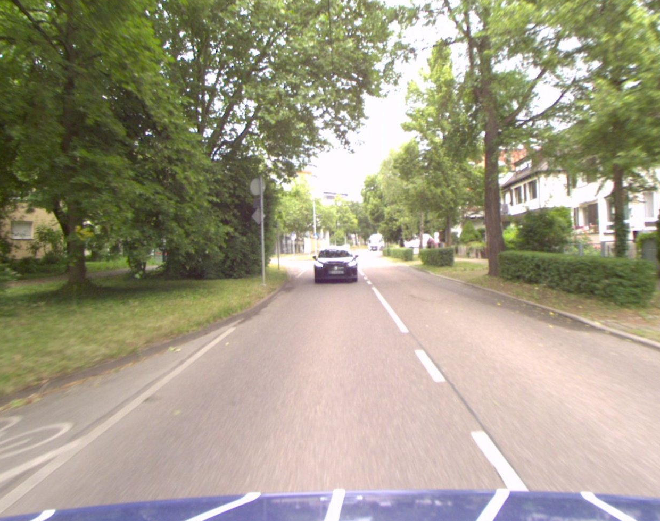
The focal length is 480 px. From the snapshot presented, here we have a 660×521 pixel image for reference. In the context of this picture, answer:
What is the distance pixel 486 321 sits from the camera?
9770 millimetres

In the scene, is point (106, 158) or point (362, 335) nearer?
point (362, 335)

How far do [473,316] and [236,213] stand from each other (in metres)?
11.4

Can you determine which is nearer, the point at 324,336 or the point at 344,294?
the point at 324,336

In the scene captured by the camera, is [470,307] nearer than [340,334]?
No

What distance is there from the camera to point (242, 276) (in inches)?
788

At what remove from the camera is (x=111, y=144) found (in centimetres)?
1220

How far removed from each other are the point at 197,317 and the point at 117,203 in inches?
131

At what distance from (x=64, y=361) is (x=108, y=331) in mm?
1900

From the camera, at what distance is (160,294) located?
1437cm

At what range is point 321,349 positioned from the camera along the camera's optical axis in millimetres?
7886

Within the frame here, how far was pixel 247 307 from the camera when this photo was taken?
11.8 m

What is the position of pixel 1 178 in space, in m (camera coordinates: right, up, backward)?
(-9.20, 2.31, -13.69)

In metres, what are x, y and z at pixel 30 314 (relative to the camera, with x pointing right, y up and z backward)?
(-6.52, -1.18, -10.70)

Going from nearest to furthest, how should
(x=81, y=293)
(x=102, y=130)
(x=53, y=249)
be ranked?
(x=102, y=130) → (x=81, y=293) → (x=53, y=249)

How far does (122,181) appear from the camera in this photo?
11.6 m

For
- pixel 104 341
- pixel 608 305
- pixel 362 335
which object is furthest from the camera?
pixel 608 305

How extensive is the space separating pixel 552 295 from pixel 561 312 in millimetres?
2170

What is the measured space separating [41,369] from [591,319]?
916 centimetres

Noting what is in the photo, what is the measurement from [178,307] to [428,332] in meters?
6.04

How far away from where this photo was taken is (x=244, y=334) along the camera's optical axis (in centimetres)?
951

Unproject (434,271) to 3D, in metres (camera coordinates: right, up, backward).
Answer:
(5.25, -0.56, -24.46)

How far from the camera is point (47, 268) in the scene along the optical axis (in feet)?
102
